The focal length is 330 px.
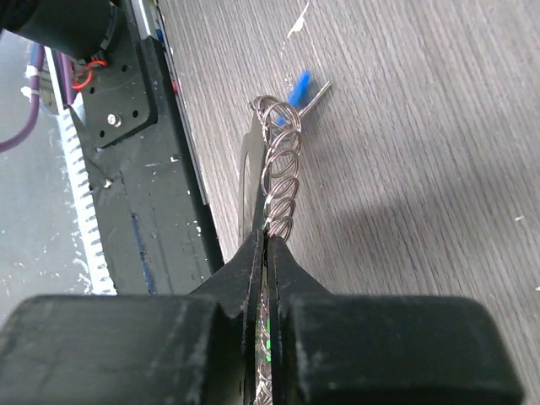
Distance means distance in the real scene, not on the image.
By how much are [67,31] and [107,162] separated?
9.9cm

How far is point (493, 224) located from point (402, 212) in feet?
0.142

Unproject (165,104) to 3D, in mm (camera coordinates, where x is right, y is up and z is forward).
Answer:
(-81, 75, 254)

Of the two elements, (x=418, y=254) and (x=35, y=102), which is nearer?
(x=418, y=254)

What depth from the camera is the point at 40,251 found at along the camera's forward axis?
12.60 inches

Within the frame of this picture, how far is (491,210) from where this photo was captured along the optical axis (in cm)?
16.4

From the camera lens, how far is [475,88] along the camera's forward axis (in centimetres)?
16.6

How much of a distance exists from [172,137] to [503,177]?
213 millimetres

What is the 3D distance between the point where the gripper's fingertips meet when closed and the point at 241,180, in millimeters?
79

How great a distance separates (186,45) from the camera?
0.246 metres

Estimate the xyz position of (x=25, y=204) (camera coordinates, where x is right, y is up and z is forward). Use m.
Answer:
(-0.248, -0.002, 0.330)

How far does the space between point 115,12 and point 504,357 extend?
1.031ft

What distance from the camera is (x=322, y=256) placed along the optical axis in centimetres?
20.2

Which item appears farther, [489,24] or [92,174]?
[92,174]

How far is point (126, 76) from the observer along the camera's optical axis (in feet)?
0.852

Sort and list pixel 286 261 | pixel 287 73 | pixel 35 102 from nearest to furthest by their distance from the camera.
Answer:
pixel 286 261 < pixel 287 73 < pixel 35 102

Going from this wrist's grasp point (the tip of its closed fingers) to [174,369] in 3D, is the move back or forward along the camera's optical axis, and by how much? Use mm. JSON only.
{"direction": "back", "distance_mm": 115}

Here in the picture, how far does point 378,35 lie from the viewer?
18.7cm

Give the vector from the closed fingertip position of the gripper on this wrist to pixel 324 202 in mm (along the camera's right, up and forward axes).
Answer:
(35, 18, 52)

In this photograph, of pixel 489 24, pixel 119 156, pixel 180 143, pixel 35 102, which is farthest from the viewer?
pixel 35 102

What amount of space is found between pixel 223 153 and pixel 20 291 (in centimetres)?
27.6

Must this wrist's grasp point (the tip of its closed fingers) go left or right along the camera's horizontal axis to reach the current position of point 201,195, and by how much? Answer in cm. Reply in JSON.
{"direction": "left", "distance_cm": 4.9}

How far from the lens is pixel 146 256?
26.1 cm

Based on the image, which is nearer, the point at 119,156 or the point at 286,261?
the point at 286,261

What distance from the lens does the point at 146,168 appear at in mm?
261

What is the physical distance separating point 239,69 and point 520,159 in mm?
173

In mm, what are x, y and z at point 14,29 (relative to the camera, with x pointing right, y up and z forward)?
(-171, 115, 219)
